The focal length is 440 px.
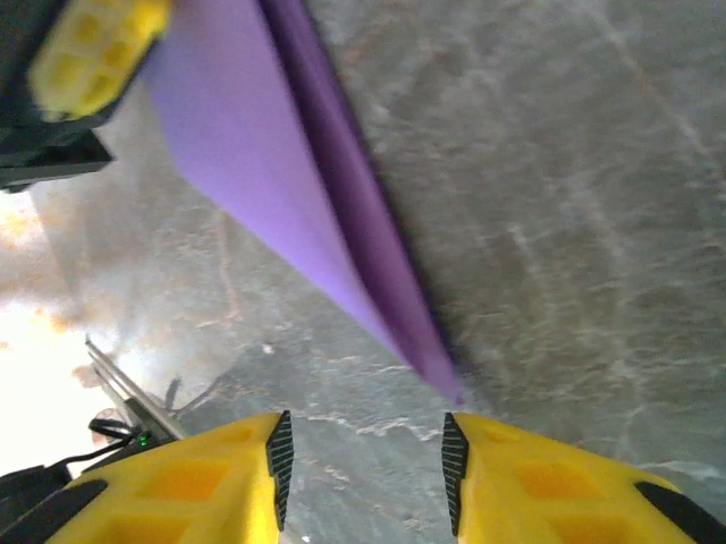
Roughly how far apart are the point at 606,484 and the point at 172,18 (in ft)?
0.519

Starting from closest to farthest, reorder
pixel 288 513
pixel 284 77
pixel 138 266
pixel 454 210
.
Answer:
pixel 454 210 < pixel 284 77 < pixel 288 513 < pixel 138 266

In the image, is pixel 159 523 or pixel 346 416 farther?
pixel 346 416

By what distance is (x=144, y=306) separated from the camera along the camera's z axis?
29.0cm

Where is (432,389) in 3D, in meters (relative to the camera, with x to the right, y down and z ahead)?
(0.016, 0.029, 0.106)

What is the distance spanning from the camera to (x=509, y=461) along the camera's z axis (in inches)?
2.77

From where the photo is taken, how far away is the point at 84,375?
0.629 meters

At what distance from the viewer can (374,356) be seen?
11.9 cm

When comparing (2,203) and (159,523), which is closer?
(159,523)

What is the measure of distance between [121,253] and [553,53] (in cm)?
28.9

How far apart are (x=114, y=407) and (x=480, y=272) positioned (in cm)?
64.6

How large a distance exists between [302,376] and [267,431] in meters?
0.076

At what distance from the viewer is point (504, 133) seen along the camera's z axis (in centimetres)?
7.1

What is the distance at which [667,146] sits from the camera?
0.056 metres

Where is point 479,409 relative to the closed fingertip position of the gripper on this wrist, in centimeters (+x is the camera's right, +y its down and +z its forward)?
(2.4, -0.4, 0.4)

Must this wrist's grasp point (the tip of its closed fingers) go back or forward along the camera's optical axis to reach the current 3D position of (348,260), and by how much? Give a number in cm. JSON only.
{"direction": "forward", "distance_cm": 1.7}

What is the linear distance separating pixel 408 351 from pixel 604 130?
0.063 m

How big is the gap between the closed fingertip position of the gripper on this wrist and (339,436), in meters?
0.062

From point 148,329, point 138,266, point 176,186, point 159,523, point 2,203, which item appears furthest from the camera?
point 2,203

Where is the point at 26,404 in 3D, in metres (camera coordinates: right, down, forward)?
(-0.456, 0.182, 0.587)

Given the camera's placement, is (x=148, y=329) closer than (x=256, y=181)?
No

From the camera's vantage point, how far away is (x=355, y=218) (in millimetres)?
103

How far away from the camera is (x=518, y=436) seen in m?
0.078

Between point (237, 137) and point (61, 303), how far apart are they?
0.610 meters

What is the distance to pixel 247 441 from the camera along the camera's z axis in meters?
0.077

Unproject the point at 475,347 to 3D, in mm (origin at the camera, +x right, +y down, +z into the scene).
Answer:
(22, 16, 92)

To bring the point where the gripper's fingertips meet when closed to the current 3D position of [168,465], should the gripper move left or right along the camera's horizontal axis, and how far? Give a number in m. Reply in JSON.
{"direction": "left", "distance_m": 0.032}
